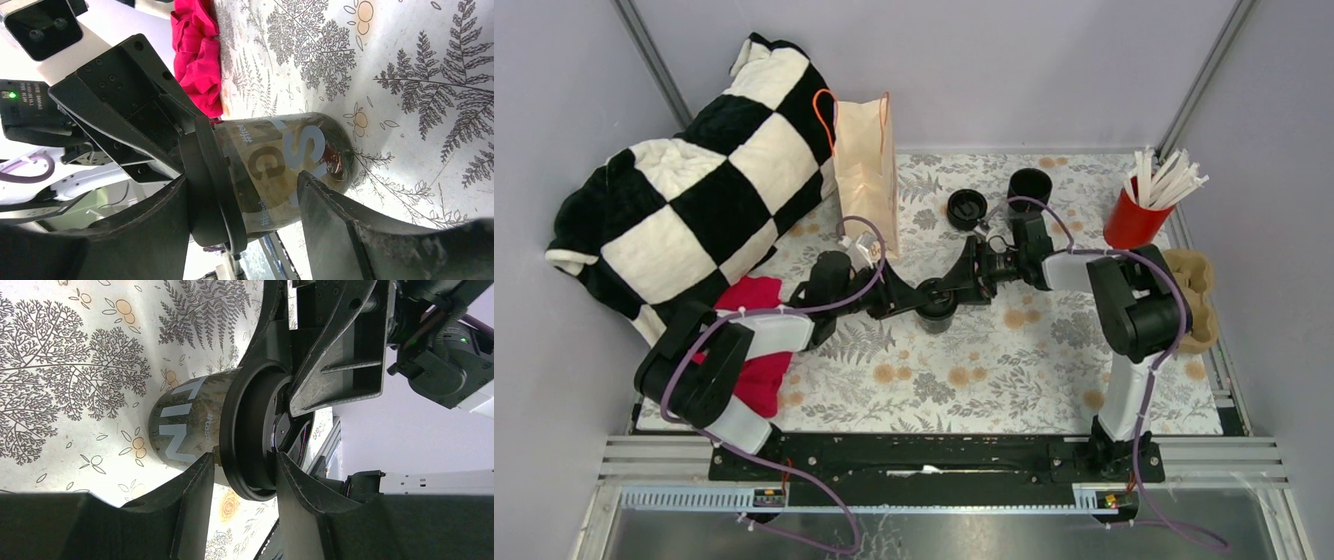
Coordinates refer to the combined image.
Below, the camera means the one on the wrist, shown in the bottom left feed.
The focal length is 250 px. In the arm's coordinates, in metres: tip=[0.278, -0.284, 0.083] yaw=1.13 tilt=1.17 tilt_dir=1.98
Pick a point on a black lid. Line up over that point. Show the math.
Black lid: pixel (256, 397)
Going straight down, the gripper lands at: (173, 443)
Error right in the picture: about -0.005 m (measured in the arm's xy plane; from this camera angle, the point appears right of the landing spot)
Error up in the picture: about 0.033 m
Picture right, in the arm's axes = (cos(yaw), sin(yaw)) = (cos(1.13), sin(1.13)) = (0.427, 0.904)
Picture up, in the arm's axes = (-sin(yaw), cos(yaw)) = (-0.904, 0.427)
Move = error right * picture right + error up * picture up = -0.005 * (0.427, 0.904) + 0.033 * (-0.904, 0.427) = (-0.032, 0.010) m
Target = tip + move = (0.278, -0.284) + (-0.032, 0.010) = (0.246, -0.274) m
Distance to move = sqrt((-0.032)^2 + 0.010^2) = 0.034 m
Lined up before moving (within 0.02 m)? 0.034 >= 0.02, so no
